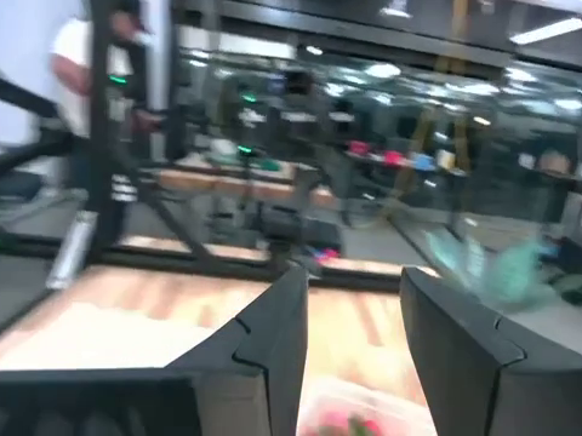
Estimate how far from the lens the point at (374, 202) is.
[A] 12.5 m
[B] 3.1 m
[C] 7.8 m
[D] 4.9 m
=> [D] 4.9 m
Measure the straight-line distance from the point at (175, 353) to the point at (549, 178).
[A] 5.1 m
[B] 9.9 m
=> [A] 5.1 m
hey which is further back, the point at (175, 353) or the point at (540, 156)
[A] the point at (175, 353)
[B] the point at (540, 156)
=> [B] the point at (540, 156)
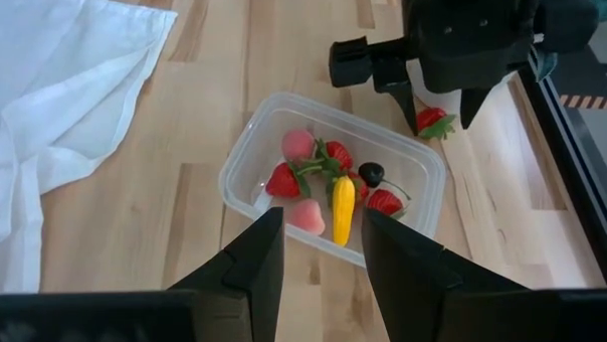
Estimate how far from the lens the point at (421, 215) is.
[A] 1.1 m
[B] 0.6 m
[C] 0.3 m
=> [C] 0.3 m
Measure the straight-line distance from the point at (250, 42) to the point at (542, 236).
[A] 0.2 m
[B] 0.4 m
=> [B] 0.4 m
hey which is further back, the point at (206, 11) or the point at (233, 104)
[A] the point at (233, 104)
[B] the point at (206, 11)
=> [B] the point at (206, 11)
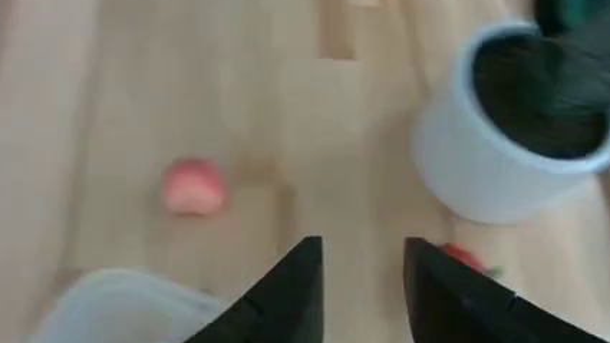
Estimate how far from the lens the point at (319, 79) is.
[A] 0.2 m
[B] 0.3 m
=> [B] 0.3 m
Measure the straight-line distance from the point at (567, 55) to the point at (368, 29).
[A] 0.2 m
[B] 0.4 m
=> [A] 0.2 m
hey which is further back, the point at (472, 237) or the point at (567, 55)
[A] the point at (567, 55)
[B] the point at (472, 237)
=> [B] the point at (472, 237)
